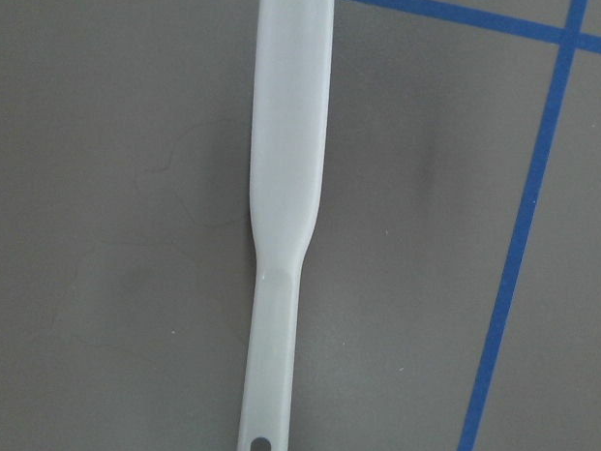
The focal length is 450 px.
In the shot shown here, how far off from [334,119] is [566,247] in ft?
0.56

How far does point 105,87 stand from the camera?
0.28 m

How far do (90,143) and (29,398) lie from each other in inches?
7.00

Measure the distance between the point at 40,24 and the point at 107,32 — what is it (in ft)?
0.14

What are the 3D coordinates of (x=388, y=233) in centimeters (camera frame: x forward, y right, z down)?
(28.8, 5.7, 0.5)

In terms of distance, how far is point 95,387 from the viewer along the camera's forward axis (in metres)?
0.30

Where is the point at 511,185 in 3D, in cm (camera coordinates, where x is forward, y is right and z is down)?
(28.3, 13.4, -2.5)

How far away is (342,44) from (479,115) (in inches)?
3.82

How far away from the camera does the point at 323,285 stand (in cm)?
29.2

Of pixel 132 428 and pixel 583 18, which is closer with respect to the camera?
pixel 583 18

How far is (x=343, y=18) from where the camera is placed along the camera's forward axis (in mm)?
278

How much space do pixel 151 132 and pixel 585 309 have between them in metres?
0.30

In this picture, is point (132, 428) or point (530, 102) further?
point (132, 428)

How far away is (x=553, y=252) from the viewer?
286mm

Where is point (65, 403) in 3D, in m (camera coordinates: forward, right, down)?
(0.304, -0.160, 0.121)

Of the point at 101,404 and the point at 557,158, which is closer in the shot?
the point at 557,158

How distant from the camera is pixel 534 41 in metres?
0.28

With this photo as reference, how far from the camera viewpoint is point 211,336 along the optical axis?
0.30 metres

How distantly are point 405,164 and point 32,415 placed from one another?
0.30 metres

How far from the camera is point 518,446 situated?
0.975 ft

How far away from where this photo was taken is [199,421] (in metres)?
0.30
